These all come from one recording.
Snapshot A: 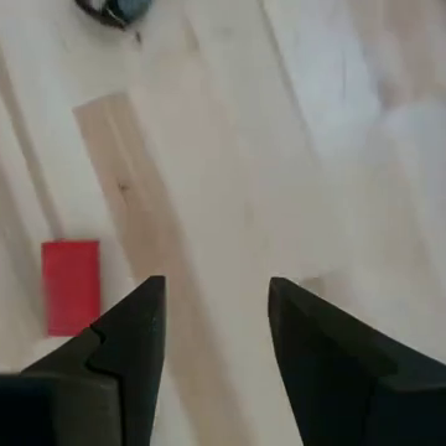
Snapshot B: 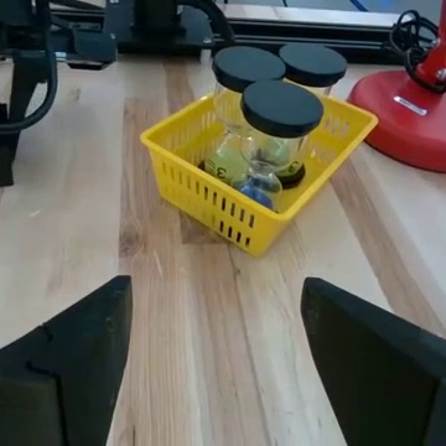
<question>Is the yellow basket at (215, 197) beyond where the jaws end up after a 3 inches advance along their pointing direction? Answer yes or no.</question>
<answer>Yes.</answer>
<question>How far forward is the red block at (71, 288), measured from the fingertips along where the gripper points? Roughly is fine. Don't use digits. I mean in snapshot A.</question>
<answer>Five inches.</answer>
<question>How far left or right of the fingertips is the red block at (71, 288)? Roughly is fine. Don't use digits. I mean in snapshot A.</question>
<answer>Three inches left.</answer>
